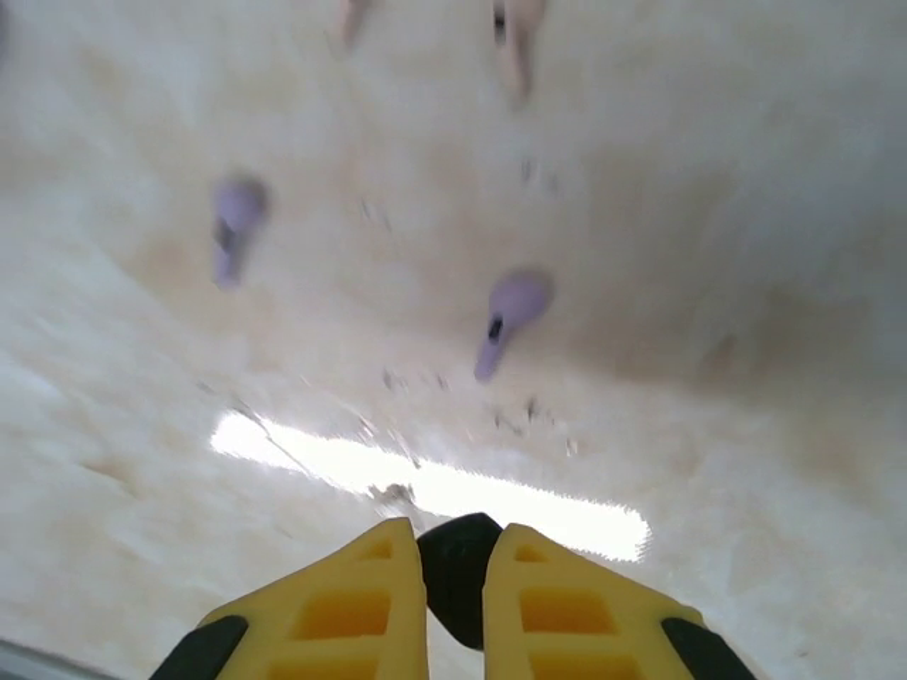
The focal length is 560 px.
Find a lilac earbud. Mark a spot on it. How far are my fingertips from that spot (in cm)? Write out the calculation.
Where the fingertips would meet: at (457, 556), depth ≈ 9.3 cm
Lilac earbud: at (241, 199), depth ≈ 17.9 cm
Ahead = object depth − fingertip depth = 17.9 − 9.3 = 8.6 cm
Right of the fingertips ≈ -6.9 cm
Down from the fingertips ≈ -8.3 cm
Straight-line distance = √(ahead² + right² + down²) = √(8.6² + (-6.9)² + (-8.3)²) = 13.8 cm
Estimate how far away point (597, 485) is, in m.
0.174
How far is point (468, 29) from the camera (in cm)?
16.3
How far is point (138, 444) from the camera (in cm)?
20.2
